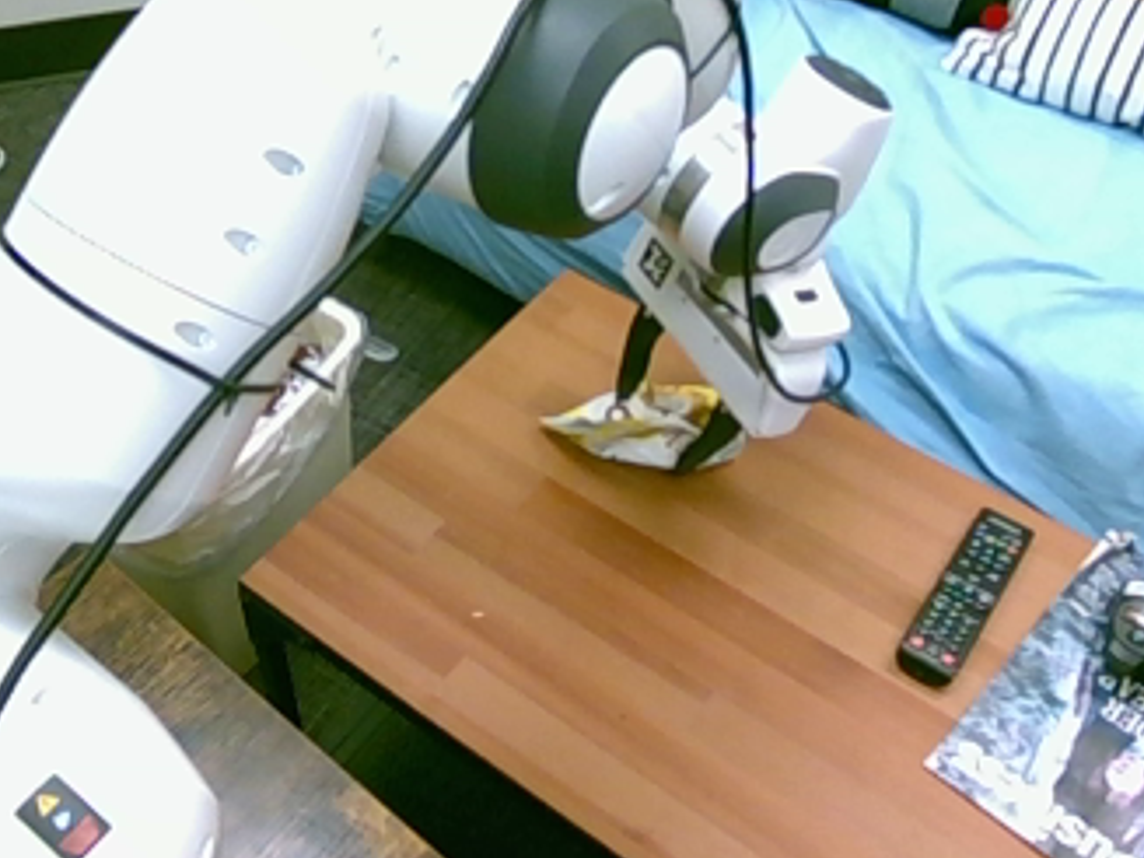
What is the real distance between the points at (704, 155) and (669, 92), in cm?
37.9
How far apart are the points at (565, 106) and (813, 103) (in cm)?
45.5
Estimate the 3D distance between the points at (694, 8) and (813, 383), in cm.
44.6
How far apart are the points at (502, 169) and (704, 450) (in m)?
0.62
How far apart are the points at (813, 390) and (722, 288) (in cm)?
9.9
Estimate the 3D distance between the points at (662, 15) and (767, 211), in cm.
37.2
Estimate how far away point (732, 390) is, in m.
1.01
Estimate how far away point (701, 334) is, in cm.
103.6
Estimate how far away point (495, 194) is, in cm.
50.1
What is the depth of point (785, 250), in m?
0.87
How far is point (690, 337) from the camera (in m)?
1.05
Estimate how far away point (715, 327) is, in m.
1.02
